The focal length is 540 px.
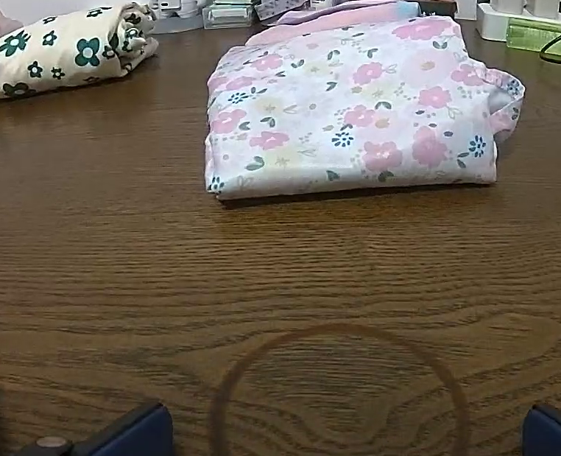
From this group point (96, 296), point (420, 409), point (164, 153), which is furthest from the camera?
point (164, 153)

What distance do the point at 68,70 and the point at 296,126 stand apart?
0.898ft

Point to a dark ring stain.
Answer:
[340, 428]

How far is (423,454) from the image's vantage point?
0.146 m

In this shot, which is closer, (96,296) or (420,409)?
(420,409)

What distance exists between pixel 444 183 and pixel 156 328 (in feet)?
0.492

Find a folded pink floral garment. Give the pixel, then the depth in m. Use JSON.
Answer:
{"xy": [351, 111], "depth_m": 0.262}

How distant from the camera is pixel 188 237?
249 millimetres

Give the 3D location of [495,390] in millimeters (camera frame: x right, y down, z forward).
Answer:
(69, 52, 163)

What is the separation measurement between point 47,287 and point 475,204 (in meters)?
0.203

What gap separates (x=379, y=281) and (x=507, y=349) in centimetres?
5.8

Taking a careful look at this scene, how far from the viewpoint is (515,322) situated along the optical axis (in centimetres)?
18.7

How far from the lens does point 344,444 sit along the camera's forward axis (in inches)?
6.00

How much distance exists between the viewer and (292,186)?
255mm

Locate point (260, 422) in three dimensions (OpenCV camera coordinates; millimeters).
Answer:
(-7, 59, 162)

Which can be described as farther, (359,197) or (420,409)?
(359,197)

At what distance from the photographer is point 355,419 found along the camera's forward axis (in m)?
0.159

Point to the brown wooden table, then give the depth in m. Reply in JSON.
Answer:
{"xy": [57, 251], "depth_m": 0.249}

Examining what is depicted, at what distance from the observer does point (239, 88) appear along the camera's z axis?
0.289 metres

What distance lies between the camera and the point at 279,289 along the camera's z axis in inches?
8.43
